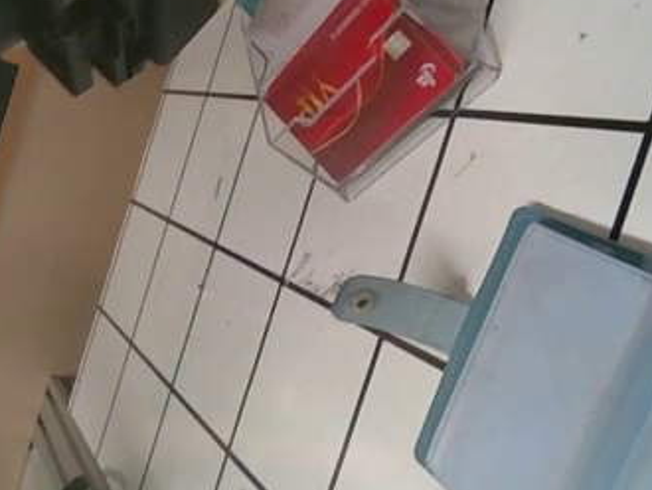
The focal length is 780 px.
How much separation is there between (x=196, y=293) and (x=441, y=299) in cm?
25.2

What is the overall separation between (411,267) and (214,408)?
7.07 inches

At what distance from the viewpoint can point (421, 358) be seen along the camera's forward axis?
0.315 meters

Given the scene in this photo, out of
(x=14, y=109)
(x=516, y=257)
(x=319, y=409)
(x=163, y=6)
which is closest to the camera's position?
(x=516, y=257)

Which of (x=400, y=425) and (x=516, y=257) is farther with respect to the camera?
(x=400, y=425)

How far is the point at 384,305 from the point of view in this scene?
0.993 ft

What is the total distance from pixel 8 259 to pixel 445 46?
0.538 meters

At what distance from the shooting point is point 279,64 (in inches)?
14.87

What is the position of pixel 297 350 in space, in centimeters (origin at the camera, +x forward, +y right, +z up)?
(39.5, -1.5, -5.4)

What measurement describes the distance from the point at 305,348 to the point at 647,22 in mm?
213

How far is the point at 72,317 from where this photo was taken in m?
0.759

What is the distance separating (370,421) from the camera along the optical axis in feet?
1.092

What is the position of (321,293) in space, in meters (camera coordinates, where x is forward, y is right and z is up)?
(0.389, -0.003, -0.024)

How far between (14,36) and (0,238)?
45.9cm

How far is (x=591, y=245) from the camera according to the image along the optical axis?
9.84 inches

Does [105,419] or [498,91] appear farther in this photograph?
[105,419]

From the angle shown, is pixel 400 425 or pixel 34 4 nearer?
pixel 34 4

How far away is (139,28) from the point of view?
1.018 feet

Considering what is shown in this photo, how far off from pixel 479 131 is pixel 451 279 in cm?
6.2

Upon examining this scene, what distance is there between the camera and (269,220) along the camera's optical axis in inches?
17.91

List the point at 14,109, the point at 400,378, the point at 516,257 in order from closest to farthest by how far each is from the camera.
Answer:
the point at 516,257 < the point at 400,378 < the point at 14,109

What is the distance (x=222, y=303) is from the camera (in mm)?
482

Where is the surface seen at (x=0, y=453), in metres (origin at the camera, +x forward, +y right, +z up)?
(0.760, -0.325, -0.208)
